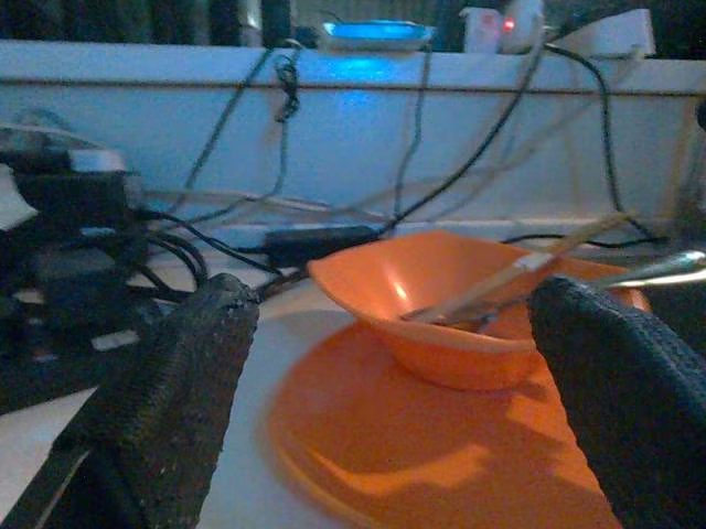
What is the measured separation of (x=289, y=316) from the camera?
1.255 feet

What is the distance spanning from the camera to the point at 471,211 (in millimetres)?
580

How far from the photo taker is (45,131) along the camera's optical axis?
1.574 ft

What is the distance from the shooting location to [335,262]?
0.310 meters

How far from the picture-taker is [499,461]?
21.6cm

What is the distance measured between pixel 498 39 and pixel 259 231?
384mm

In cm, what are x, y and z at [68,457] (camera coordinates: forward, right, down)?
(5.4, -3.5, 2.3)

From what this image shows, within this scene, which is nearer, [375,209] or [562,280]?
[562,280]

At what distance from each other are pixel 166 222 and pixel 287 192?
0.145 m

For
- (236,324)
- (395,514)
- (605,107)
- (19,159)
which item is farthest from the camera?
(605,107)

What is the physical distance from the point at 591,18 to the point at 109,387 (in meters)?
0.633

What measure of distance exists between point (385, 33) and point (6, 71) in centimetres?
40.1

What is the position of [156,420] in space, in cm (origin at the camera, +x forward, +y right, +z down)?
(5.9, -2.7, 2.0)

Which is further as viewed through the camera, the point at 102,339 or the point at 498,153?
the point at 498,153

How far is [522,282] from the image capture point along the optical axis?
32.4cm

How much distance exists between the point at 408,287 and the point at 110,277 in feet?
0.665

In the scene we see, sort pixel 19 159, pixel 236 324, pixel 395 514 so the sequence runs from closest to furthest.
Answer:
pixel 236 324, pixel 395 514, pixel 19 159

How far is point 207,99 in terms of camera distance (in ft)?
1.638

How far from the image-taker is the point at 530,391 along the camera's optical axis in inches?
10.66

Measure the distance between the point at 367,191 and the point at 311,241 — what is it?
9.9 centimetres

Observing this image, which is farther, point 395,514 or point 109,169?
point 109,169

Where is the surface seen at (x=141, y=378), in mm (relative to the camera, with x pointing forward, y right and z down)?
(63, -30, 16)

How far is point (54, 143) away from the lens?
491mm
